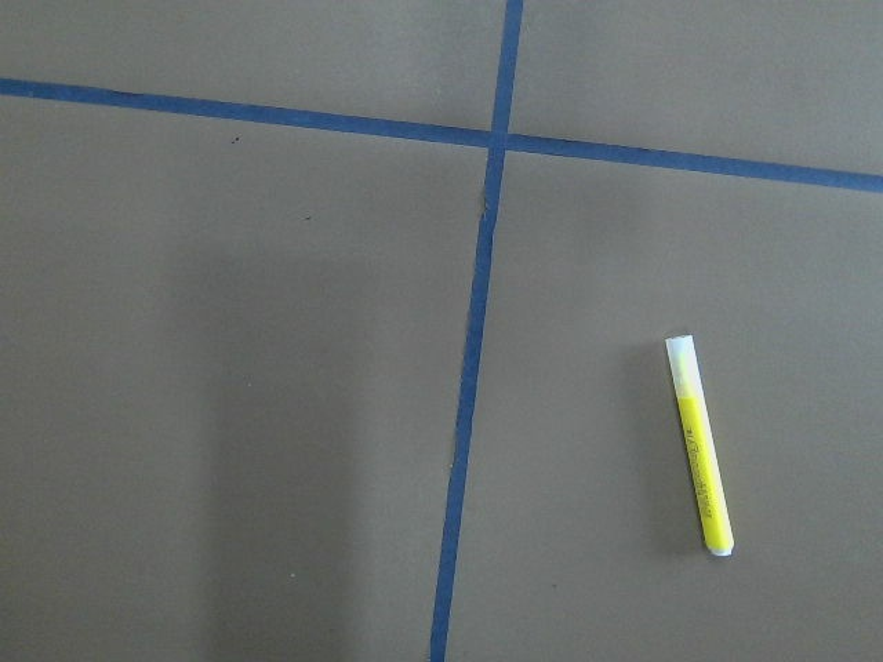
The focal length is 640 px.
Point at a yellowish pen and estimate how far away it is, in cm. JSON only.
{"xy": [682, 352], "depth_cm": 38.5}
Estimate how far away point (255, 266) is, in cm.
38.9
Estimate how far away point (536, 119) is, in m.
0.389
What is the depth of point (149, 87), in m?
0.389
